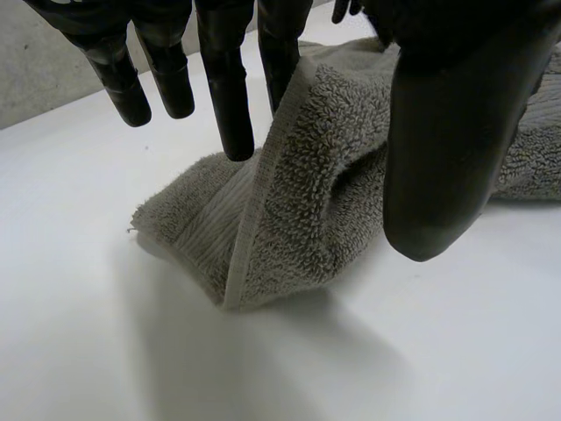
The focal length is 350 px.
Q: Work out whether point (202,324) or point (9,270) is the more distant one.
A: point (9,270)
Q: Say the depth of point (38,390). In centimetres, please. Digits only.
A: 20.4
Q: Estimate the camera's range to point (494,399). In centimetres, please. Digits only.
A: 17.0
Q: distance camera point (283,350)
In centimetres, please. Digits only.
A: 20.2
Q: Point (202,324) to point (494,399), how far? In centimetres, please. Digits only.
A: 16.7
Q: What's the camera depth reading for point (36,66)? In centimetres, please. Digits only.
A: 57.3
Q: At what distance from the camera does point (92,215) appear? In centimetres, please. Digits only.
A: 33.0
